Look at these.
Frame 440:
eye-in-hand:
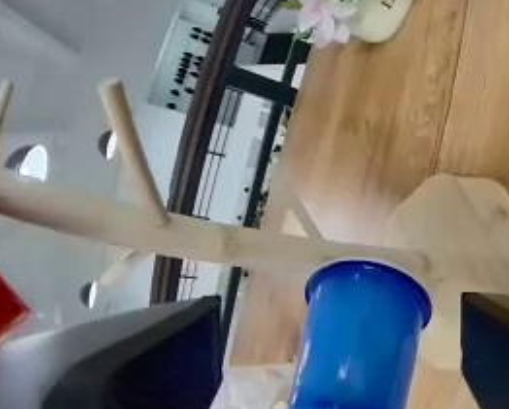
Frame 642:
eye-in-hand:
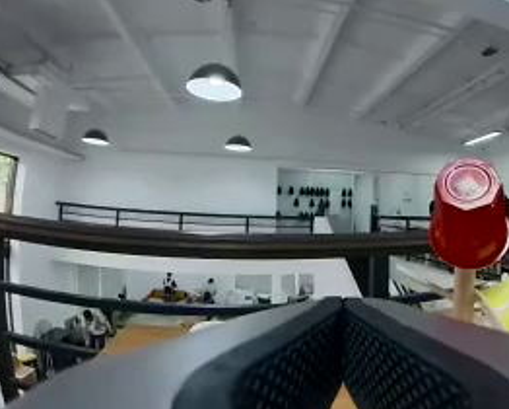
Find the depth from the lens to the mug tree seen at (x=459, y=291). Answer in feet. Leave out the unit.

0.8

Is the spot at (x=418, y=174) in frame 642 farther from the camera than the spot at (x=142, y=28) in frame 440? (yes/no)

Yes.

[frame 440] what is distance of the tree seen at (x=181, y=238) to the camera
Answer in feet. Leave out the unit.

0.5

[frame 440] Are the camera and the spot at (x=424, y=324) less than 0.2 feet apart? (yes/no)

No.

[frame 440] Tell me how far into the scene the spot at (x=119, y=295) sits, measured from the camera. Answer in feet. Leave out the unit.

21.6

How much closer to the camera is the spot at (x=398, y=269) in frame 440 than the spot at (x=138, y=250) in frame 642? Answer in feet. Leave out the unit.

2.5

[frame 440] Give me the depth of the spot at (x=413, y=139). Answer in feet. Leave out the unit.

0.9

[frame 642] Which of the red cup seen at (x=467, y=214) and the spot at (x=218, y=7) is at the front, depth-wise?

red cup seen at (x=467, y=214)

